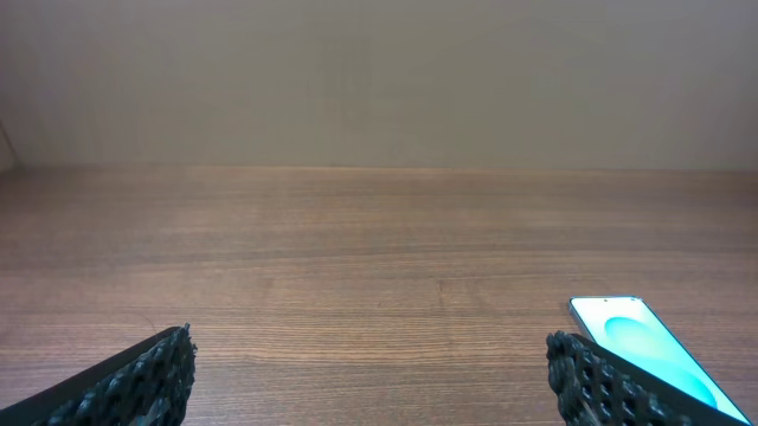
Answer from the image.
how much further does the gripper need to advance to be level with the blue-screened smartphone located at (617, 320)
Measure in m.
0.188

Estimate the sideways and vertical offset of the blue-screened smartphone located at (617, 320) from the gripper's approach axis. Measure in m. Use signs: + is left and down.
(-0.208, 0.157)

